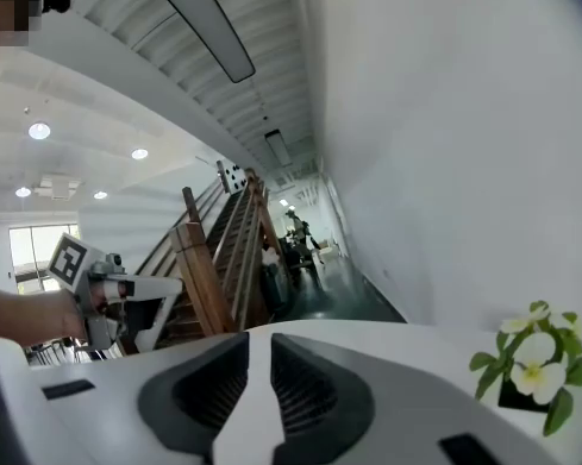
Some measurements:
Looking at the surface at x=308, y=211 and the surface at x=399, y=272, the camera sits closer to the surface at x=399, y=272.
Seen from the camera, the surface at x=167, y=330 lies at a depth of 1.79 m.
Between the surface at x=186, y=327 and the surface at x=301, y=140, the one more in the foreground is the surface at x=186, y=327.
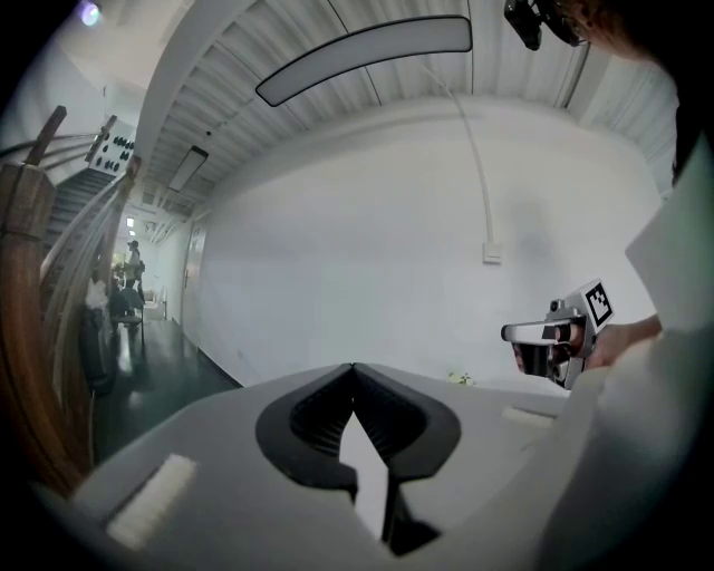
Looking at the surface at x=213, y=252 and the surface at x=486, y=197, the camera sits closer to the surface at x=486, y=197.
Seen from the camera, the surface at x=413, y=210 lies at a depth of 0.84 m.
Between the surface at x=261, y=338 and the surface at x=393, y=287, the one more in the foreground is the surface at x=393, y=287.
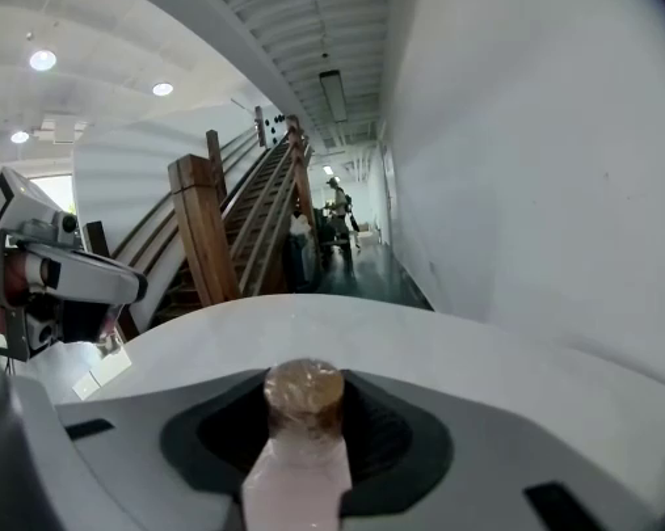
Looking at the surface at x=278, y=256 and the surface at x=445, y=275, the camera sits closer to the surface at x=445, y=275.
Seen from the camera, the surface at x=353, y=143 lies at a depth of 3.87 m.
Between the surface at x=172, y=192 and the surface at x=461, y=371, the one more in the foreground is the surface at x=461, y=371.
